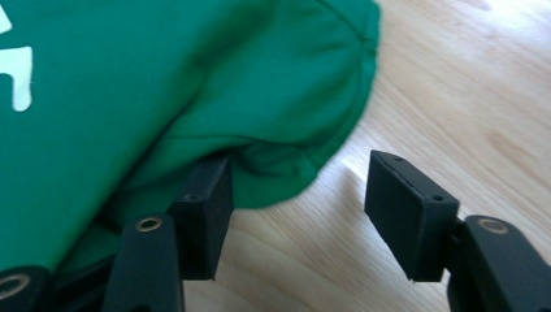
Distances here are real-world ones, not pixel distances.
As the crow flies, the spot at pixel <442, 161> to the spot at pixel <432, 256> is 6.6cm.
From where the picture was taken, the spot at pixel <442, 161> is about 12.3cm away.
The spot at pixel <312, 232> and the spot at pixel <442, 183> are 6.0cm apart.
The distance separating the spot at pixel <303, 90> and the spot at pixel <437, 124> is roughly 6.7cm.
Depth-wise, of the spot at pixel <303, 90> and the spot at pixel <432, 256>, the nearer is the spot at pixel <432, 256>.
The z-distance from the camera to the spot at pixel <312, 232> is 12.0cm.
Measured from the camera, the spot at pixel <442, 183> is 12.1cm away.
